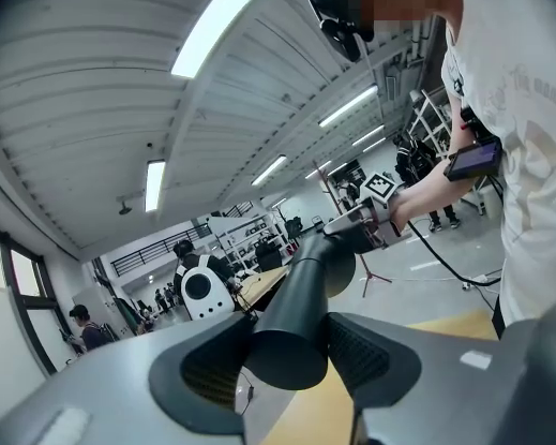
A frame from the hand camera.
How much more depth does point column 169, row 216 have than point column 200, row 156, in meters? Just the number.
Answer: 1.10
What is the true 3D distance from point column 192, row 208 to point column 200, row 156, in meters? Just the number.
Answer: 1.94
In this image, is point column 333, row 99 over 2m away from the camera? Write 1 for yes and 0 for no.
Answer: 1
